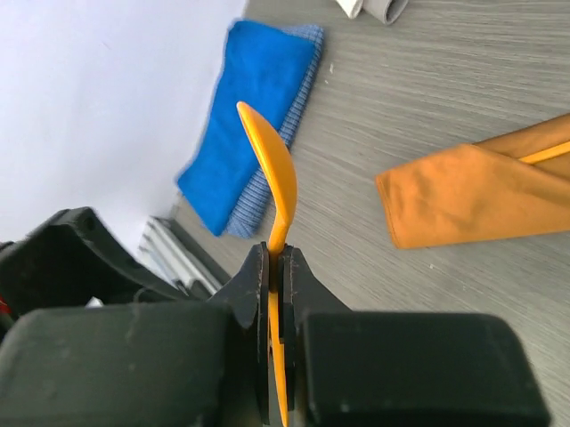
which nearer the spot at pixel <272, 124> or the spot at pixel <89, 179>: the spot at pixel <272, 124>
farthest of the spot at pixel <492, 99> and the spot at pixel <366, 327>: the spot at pixel <492, 99>
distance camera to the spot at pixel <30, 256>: 165 mm
